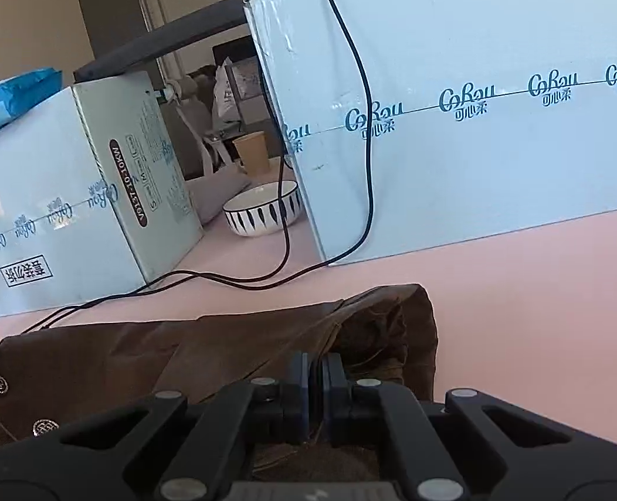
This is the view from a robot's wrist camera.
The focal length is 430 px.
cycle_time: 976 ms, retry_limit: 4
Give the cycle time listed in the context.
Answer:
976 ms
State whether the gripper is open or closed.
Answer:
The gripper looks closed, with its two fingers nearly together.
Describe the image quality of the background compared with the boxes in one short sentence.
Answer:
The background is dim and somewhat blurry, while the printing on the boxes is fairly clear.
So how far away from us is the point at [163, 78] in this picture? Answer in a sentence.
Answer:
The point at [163, 78] is at a depth of 349.0 centimeters.
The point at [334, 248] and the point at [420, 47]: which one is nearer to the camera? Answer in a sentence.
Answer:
Of the point at [334, 248] and the point at [420, 47], the shallower in depth is the point at [420, 47].
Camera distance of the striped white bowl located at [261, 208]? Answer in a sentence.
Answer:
The z-distance from the camera to the striped white bowl located at [261, 208] is 56.0 centimeters.
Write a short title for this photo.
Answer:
Gripper Over Brown Fabric
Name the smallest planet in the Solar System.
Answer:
Mercury
